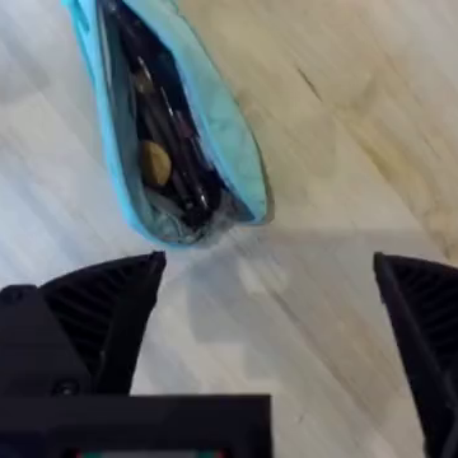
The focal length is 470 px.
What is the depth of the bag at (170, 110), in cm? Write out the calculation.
Actual size ≈ 9.3 cm
Opposite edges: (100, 132), (231, 93)
Apparent size = √((231 - 100)² + (132 - 93)²) = 137 px
Depth = focal length · actual size / apparent size = 470 · 9.3 / 137 = 31.9 cm
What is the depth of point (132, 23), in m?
0.312
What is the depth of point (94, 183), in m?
0.390
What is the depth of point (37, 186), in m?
0.389
